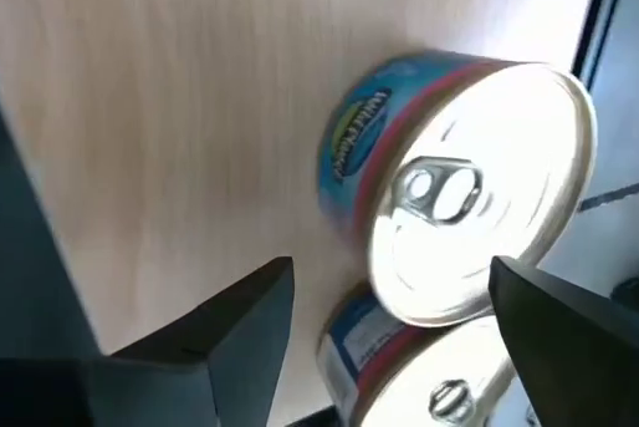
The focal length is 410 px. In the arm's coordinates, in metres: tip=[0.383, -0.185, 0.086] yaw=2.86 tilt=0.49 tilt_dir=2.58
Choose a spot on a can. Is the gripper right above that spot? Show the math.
Can: at (458, 147)
Where the gripper would land: (382, 256)
Error right in the picture ~ 0.025 m
Error up in the picture ~ 0.028 m
Picture right, in the arm's axes = (cos(yaw), sin(yaw)) = (cos(2.86), sin(2.86)) = (-0.961, 0.278)
Picture up, in the arm's axes = (-sin(yaw), cos(yaw)) = (-0.278, -0.961)
Move = error right * picture right + error up * picture up = 0.025 * (-0.961, 0.278) + 0.028 * (-0.278, -0.961) = (-0.032, -0.020) m
New position = tip + move = (0.383, -0.185) + (-0.032, -0.020) = (0.351, -0.205) m
Length of the move = sqrt((-0.032)**2 + (-0.020)**2) = 0.038 m
Lined up (within 0.02 m)? 0.038 >= 0.02, so no
